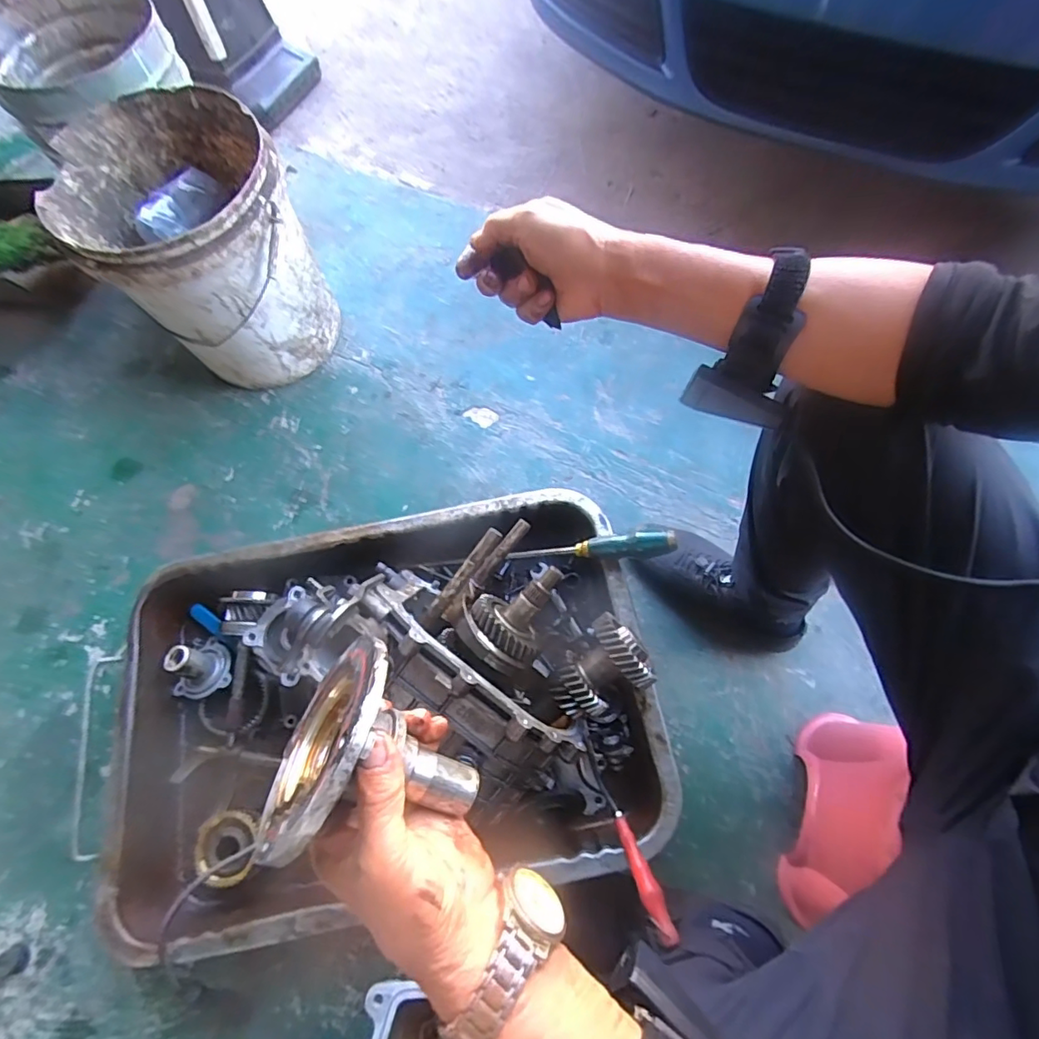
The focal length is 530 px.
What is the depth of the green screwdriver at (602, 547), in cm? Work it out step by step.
Opposite edges: (506, 559), (677, 541)
True size across the line of sight ≈ 21.8 cm
Size in the image = √((677 - 506)² + (559 - 541)²) = 172 px
Depth = focal length × true size / size in the image = 530 × 21.8 / 172 = 67.2 cm
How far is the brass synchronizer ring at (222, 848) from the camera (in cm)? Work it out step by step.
Opposite edges: (225, 810), (225, 889)
True size across the line of sight ≈ 9.3 cm
Size in the image = 889 - 810 = 79 px
Depth = focal length × true size / size in the image = 530 × 9.3 / 79 = 62.4 cm
